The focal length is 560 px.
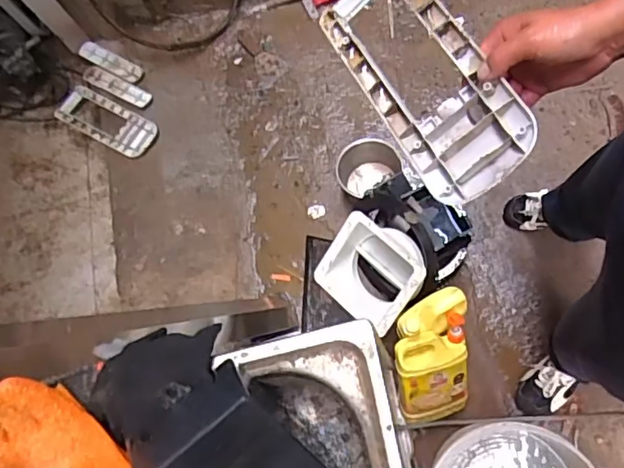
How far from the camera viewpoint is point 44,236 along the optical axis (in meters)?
1.721

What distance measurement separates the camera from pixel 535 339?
1.251m

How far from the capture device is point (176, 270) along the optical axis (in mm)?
1438

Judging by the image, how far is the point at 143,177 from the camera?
1.535m

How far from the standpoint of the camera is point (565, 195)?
2.876 feet

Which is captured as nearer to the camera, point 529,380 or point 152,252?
point 529,380

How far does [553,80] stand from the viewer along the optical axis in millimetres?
451

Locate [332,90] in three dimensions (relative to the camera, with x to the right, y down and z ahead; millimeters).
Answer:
(64, -403, 1566)

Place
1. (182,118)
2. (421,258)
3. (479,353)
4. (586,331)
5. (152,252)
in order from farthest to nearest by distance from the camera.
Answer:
1. (182,118)
2. (152,252)
3. (479,353)
4. (421,258)
5. (586,331)

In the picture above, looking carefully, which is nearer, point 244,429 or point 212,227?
point 244,429

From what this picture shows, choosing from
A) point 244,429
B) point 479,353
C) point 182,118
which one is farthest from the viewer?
point 182,118

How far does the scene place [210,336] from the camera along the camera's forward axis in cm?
63.2

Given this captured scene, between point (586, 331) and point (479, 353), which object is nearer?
point (586, 331)

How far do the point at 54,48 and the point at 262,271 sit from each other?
109.7 centimetres

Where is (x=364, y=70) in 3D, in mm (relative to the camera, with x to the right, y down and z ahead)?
(52, -158, 532)

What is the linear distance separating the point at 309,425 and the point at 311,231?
2.558 ft

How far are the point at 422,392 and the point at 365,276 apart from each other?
298 millimetres

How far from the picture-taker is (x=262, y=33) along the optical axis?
1.737 meters

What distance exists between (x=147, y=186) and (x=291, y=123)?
1.317ft

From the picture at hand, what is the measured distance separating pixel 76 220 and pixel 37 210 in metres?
0.140

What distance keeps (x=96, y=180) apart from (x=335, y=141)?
0.715 m

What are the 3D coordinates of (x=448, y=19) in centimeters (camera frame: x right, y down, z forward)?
(12.4, -19.6, 48.7)

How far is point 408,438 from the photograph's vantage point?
1.228 m
